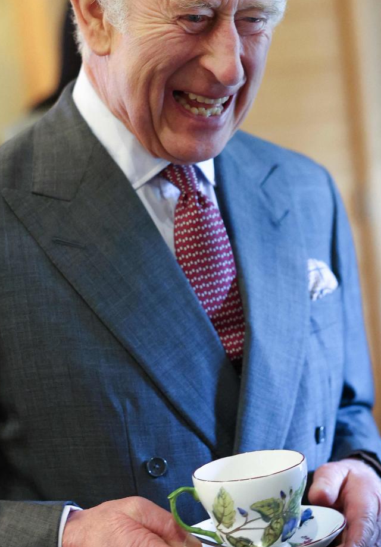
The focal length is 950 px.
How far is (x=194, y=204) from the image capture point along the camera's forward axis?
4.51 ft

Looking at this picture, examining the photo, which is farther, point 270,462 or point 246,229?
point 246,229

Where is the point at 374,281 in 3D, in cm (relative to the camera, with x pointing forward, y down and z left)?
(445, 4, -85)

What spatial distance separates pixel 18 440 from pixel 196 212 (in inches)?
15.9

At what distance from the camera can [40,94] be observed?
406 centimetres

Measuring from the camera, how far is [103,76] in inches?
52.2

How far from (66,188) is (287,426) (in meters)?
0.45

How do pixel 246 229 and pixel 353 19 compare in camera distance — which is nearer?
pixel 246 229

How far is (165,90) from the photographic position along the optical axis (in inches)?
49.9

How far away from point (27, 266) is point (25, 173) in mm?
153

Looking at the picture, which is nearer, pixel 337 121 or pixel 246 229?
pixel 246 229

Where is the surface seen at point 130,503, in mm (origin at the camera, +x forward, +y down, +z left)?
(1139, 273, 72)

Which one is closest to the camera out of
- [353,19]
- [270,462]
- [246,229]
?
[270,462]

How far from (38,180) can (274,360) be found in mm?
414

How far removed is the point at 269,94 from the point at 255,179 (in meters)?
2.91

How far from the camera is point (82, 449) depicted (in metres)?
1.24

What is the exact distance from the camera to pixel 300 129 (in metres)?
4.37

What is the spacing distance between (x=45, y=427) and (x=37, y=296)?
17cm

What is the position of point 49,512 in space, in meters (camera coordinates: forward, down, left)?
(1.19, 0.30, 0.18)

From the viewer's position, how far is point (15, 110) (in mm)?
4187

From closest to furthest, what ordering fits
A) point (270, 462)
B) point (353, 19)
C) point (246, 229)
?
point (270, 462), point (246, 229), point (353, 19)

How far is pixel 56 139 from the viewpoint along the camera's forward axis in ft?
4.47

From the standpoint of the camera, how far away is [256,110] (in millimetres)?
4323
